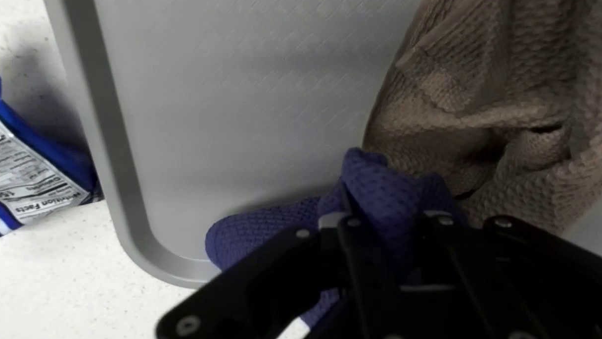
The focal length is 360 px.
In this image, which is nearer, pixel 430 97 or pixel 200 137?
pixel 430 97

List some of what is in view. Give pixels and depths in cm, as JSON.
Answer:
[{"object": "food packet", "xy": [37, 182], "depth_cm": 23.5}, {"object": "navy towel", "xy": [375, 191], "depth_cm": 13.9}, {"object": "tray", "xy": [109, 118], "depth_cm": 24.4}]

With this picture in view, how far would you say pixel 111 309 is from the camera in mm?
362

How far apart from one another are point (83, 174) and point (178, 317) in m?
0.209

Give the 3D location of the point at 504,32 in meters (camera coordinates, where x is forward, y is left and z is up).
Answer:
(0.191, -0.108, 0.073)

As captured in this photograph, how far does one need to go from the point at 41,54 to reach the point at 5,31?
23 mm

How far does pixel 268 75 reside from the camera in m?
0.231

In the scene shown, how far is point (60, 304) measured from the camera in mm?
362

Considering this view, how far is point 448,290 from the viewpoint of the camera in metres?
0.093

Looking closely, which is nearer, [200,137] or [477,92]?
[477,92]

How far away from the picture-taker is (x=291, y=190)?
0.903 ft

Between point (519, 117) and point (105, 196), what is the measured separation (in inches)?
11.08

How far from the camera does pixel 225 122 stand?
0.819 feet

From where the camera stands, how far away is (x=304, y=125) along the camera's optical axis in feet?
0.810

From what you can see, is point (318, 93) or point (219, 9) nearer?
point (219, 9)

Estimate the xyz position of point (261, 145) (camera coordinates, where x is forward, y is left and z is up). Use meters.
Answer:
(0.257, 0.028, 0.017)

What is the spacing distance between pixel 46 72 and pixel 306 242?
228 millimetres

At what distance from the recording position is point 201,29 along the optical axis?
0.219m
